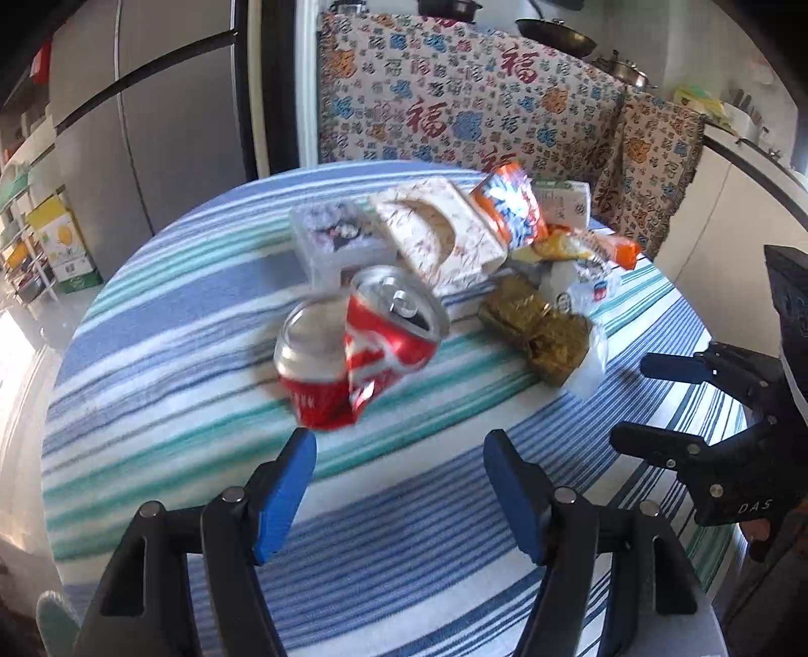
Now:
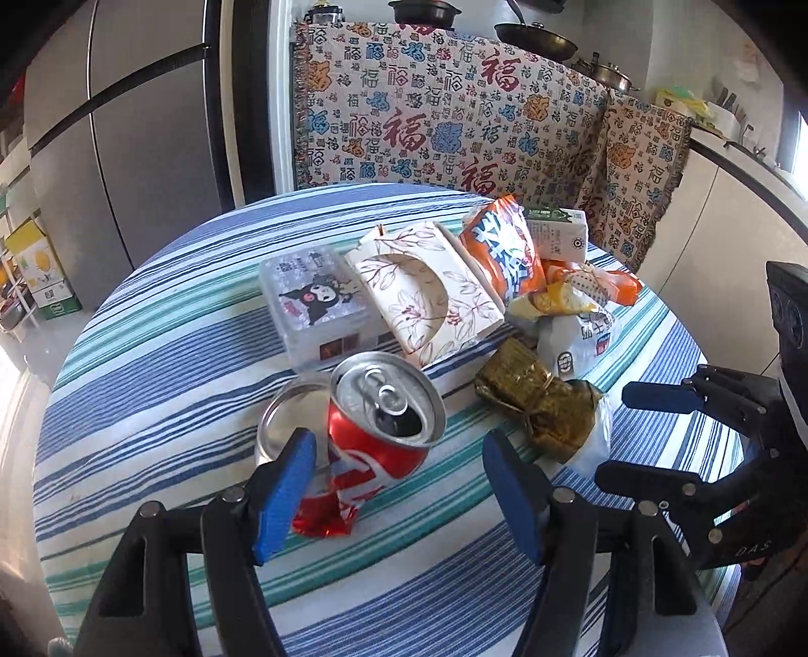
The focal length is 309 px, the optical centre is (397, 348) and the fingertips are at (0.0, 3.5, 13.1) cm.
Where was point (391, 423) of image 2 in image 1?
[402, 319]
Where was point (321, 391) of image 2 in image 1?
[341, 301]
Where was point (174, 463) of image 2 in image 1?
[196, 370]
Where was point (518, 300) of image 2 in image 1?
[521, 249]
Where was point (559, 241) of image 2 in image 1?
[563, 207]
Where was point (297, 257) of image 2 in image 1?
[324, 207]
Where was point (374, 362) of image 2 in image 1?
[390, 271]
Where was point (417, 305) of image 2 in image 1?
[428, 240]
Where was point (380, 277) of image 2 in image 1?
[397, 217]
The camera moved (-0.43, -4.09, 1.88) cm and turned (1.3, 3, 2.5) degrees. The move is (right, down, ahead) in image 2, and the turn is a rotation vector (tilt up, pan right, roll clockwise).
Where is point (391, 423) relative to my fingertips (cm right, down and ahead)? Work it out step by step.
Match in image 1: (402, 319)
Lens distortion: small
Corrected for the turn = (402, 319) rotated by (-1.3, -3, -2.5) degrees = (385, 326)
Disparity in y = 326 − 423 = -97 px
Pixels from centre = 326 − 348 = -22 px
Depth = (focal length × move down − pixels from centre × move ahead) / disparity = (309 × (-4.09) − (-22) × 1.88) / (-97) = (-1263.81 − (-41.36)) / (-97) = -1222.45 / (-97) = 12.6 cm
Right of the camera = (x − centre x) × depth / focal length = (391 − 397) × 12.6 / 309 = -0.2 cm
Down from the camera = (y − centre y) × depth / focal length = (423 − 348) × 12.6 / 309 = 3.1 cm
Offset = (right, down, depth) − fingertips = (-0.2, 3.1, 12.6) − (0.0, 3.5, 13.1) = (-0.2, -0.4, -0.5) cm
Would the fingertips close on that exact spot? yes
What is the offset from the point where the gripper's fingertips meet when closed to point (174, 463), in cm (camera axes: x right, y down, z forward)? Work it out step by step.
Match in image 1: (196, 370)
Lens distortion: too large to triangulate
Depth by eye ≈ 12.7 cm
Right of the camera ≈ -12.1 cm
Down from the camera ≈ 6.3 cm
Offset = (right, down, depth) − fingertips = (-12.1, 6.3, 12.7) − (0.0, 3.5, 13.1) = (-12.1, 2.8, -0.4) cm
Would the fingertips close on that exact spot? no
